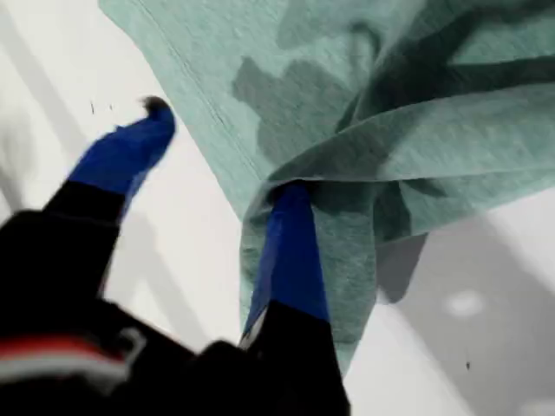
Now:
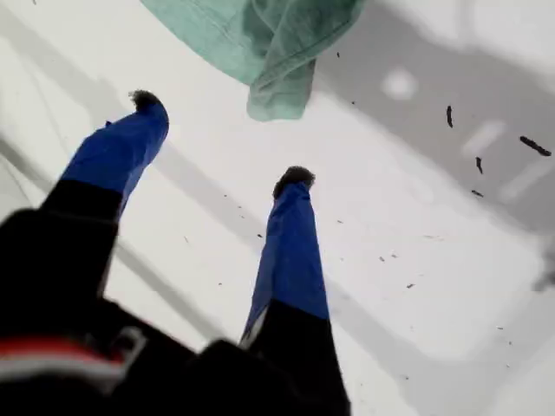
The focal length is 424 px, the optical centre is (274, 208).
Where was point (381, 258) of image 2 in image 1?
out of view
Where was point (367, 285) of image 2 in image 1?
out of view
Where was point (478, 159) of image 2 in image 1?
out of view
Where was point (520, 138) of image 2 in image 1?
out of view
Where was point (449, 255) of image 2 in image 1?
out of view
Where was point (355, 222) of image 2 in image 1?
out of view
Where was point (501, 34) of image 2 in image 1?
out of view
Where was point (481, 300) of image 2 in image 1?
out of view
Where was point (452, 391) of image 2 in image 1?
out of view
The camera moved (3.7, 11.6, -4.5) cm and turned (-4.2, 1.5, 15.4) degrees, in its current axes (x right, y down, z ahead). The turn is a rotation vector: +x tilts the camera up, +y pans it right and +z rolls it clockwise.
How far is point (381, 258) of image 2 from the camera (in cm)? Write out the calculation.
Same point in image 1: out of view, so can't triangulate
Estimated depth ≈ 28.1 cm
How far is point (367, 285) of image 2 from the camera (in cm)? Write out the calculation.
Same point in image 1: out of view, so can't triangulate
Estimated depth ≈ 30.1 cm
